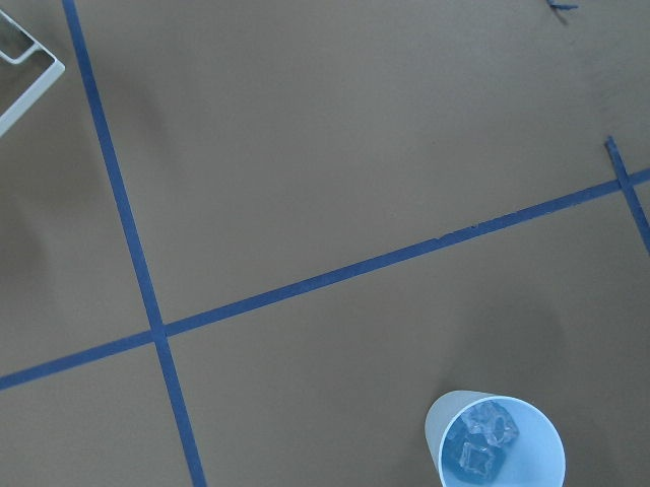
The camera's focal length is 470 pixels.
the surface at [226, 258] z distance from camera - 374 mm.
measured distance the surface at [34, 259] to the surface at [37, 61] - 164 mm.
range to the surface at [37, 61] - 388 mm.
